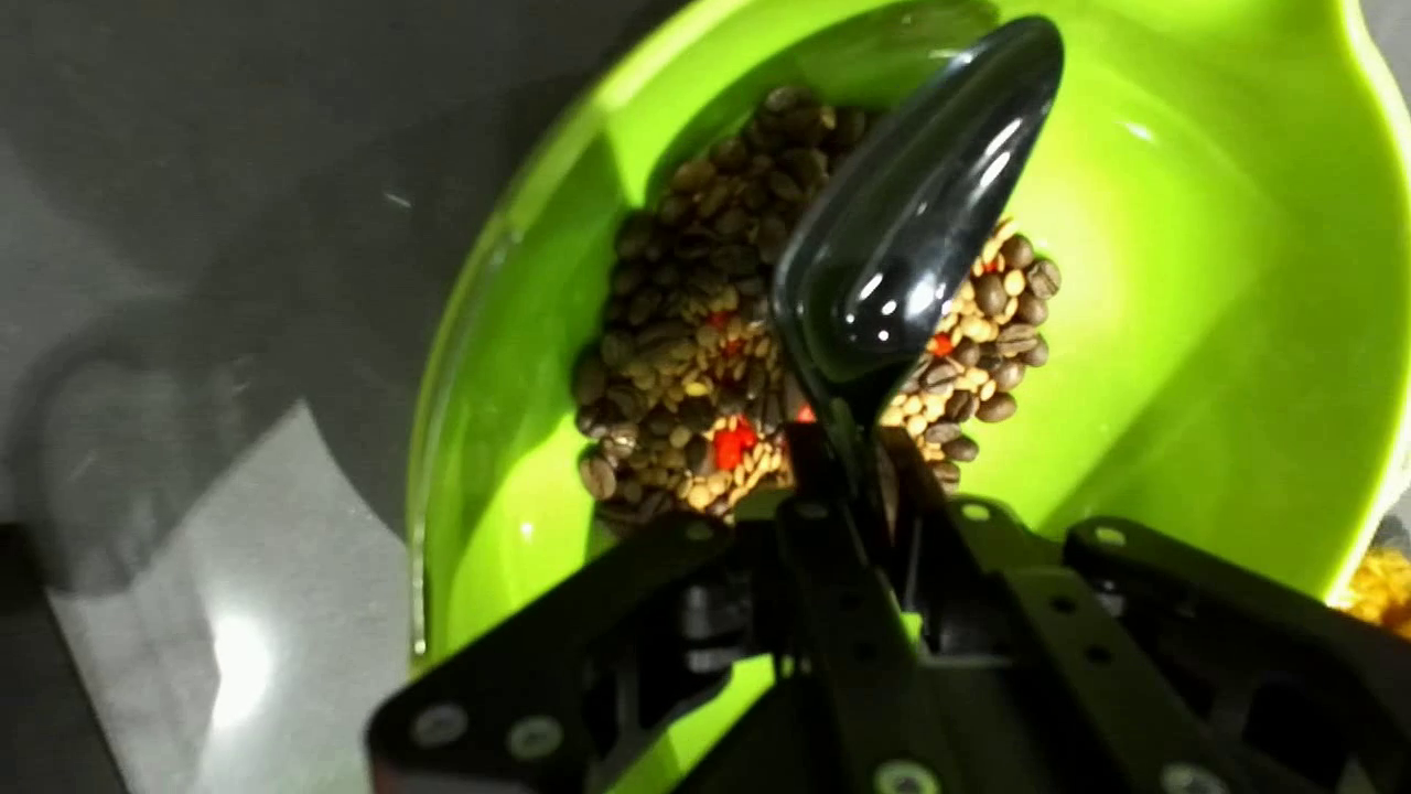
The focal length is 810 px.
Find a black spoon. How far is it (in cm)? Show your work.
Position in the image: (919, 205)
Edge pixels: (822, 192), (970, 264)
Size in pixels = √((970 − 822)² + (264 − 192)²) = 165 px
Real size ≈ 2.9 cm
Distance = focal length × real size / size in pixels = 810 × 2.9 / 165 = 14.2 cm
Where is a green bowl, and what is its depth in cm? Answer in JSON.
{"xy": [1191, 220], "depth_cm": 17.2}
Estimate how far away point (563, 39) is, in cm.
17.0
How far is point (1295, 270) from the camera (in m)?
0.161
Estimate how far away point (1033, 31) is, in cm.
12.8
